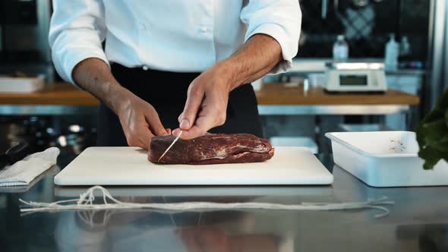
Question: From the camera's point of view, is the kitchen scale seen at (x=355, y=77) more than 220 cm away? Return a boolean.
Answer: True

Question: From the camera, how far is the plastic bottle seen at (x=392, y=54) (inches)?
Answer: 164.7

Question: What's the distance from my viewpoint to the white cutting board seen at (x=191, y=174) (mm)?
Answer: 1489

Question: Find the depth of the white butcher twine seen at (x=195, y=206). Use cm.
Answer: 133.6

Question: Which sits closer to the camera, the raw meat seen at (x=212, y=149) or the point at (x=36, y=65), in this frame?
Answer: raw meat seen at (x=212, y=149)

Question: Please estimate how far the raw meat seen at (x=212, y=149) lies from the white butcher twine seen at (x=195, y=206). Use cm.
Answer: 26.3

